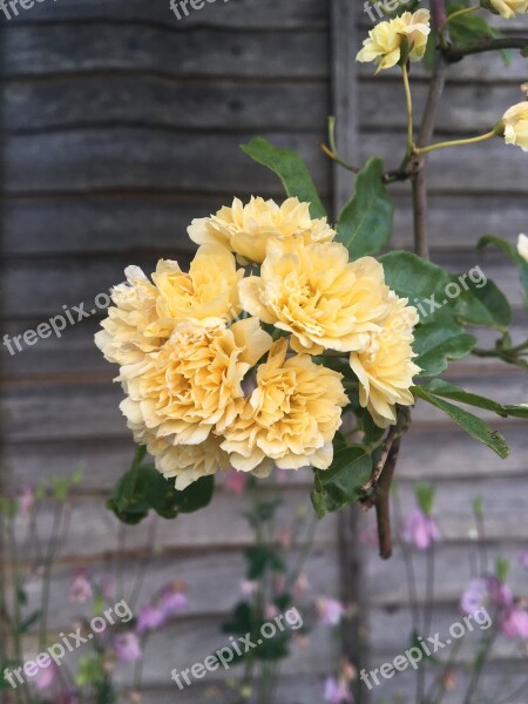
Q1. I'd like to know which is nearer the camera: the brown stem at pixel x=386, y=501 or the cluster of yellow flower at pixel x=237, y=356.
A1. the cluster of yellow flower

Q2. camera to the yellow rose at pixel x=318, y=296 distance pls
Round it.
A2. approximately 8 inches

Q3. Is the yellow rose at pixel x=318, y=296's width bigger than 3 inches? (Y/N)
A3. N

